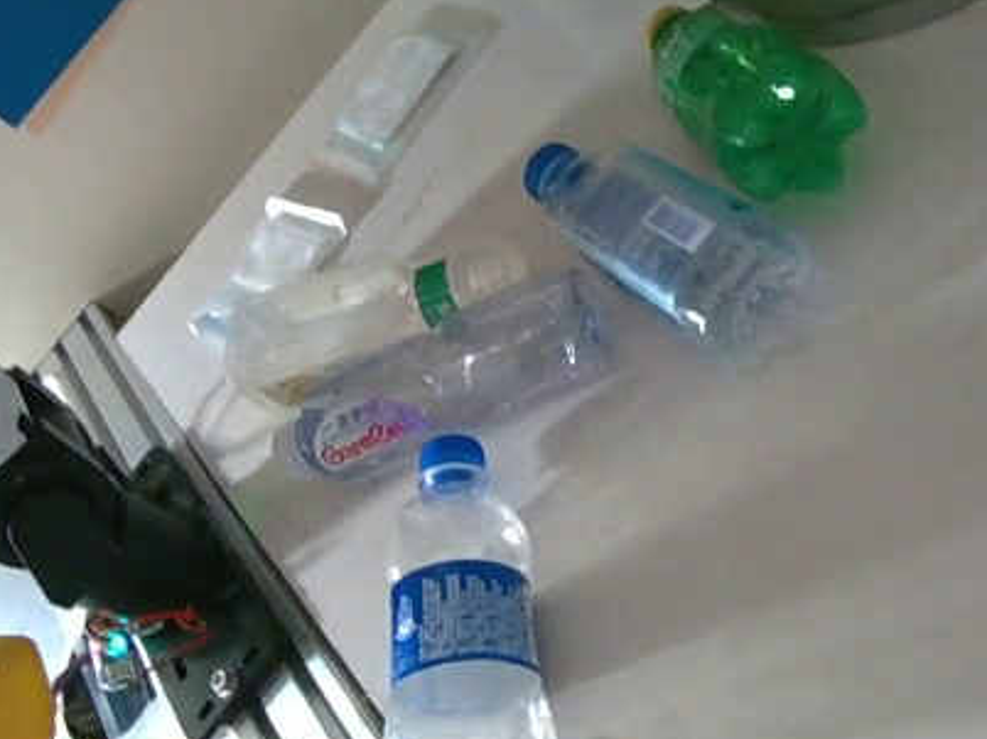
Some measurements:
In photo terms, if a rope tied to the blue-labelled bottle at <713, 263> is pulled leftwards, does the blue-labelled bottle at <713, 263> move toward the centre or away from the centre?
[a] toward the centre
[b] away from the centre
a
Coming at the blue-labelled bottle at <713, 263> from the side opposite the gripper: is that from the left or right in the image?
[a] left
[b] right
b
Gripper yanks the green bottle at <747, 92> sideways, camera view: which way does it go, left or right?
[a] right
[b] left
b
